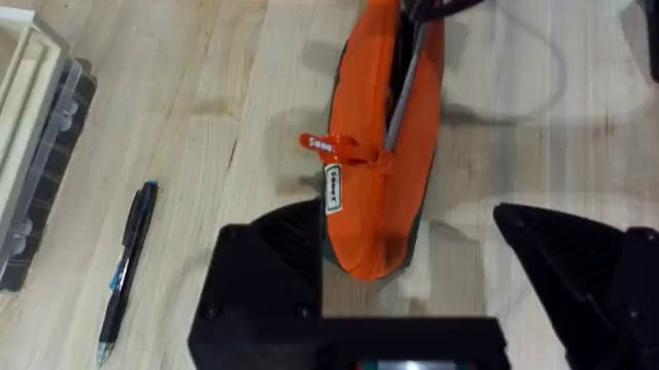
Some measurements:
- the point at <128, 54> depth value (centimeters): 35
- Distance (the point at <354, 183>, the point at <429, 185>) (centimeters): 11
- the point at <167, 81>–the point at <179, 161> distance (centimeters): 8
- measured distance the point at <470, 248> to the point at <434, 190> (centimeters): 6
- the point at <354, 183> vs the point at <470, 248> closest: point at <354, 183>
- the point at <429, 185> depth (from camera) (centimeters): 33
